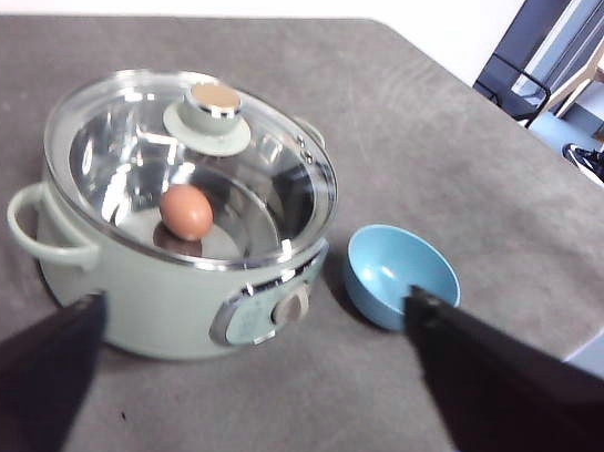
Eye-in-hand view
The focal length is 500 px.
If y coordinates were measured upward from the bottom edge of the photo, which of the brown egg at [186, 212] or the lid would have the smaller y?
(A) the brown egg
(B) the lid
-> (A)
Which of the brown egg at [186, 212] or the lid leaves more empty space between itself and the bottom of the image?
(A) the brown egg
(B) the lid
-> (B)
